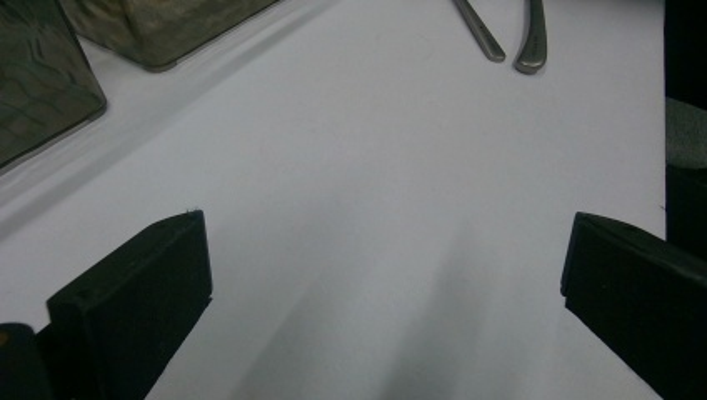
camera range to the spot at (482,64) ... 243mm
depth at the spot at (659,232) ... 170mm
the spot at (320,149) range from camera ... 182mm
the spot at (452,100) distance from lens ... 216mm
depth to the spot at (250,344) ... 124mm
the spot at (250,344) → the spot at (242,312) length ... 12mm
